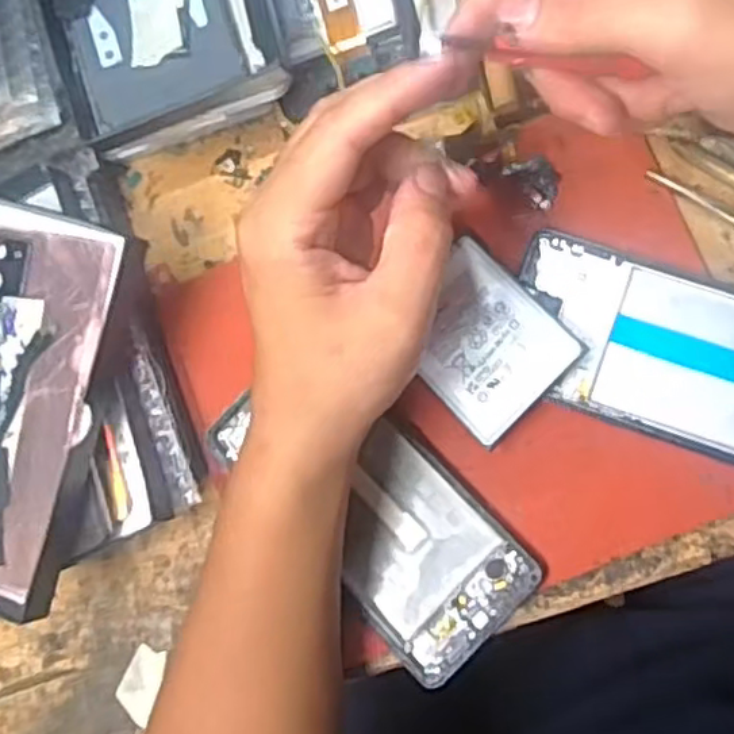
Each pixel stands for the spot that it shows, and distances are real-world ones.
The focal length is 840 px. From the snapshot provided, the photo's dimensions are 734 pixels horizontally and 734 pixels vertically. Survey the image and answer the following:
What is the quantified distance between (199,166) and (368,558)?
0.217 m

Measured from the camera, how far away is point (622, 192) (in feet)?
1.238

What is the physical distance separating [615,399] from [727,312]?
0.208ft

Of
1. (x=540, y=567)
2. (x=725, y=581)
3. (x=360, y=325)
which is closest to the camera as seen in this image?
(x=360, y=325)

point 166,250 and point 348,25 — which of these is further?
point 166,250

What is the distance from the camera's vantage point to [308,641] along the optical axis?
0.349 metres

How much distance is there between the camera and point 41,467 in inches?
15.71

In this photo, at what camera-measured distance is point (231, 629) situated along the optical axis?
1.109ft

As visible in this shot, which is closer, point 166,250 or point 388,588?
point 388,588

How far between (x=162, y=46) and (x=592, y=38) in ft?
0.689

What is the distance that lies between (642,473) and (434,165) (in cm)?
16.6

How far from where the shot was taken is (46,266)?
40.7cm

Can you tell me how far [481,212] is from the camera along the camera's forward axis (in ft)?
1.312

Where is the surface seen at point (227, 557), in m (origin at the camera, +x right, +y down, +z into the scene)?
(-0.052, 0.074, 0.338)

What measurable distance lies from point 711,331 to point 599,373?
0.054 metres

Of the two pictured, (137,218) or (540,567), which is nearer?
(540,567)

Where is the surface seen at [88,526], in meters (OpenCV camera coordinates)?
(-0.121, 0.071, 0.398)

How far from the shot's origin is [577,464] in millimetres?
372

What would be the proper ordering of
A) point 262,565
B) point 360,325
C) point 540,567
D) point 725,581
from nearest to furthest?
point 360,325 → point 262,565 → point 540,567 → point 725,581

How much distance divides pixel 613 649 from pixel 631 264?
27.1cm

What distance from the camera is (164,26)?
390 mm

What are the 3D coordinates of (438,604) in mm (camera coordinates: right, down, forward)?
(34, 108, 381)

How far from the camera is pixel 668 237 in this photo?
1.226ft
